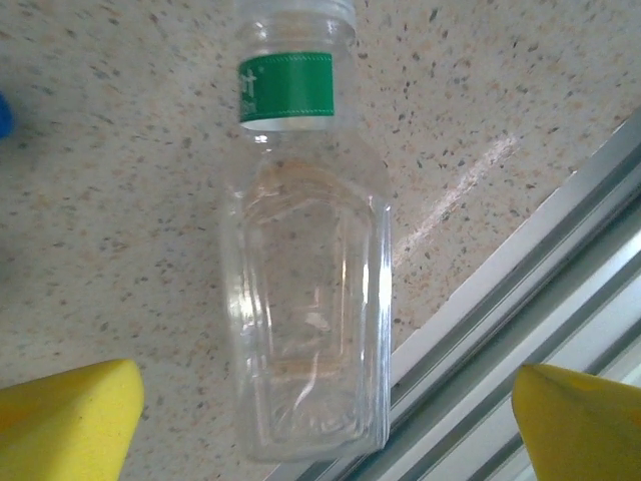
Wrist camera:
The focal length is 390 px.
Prompt: Determine the vector, in cm, from the camera's origin to the small bottle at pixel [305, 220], with components along x right, y up, z backward.
Response: -0.4, 0.6, -11.8

Prompt: What are the components, in cm, of the vector that starts at the fingertips and ends at the green label? Use camera axes x right, y up, z backward.
Response: -1.3, 8.0, -2.3

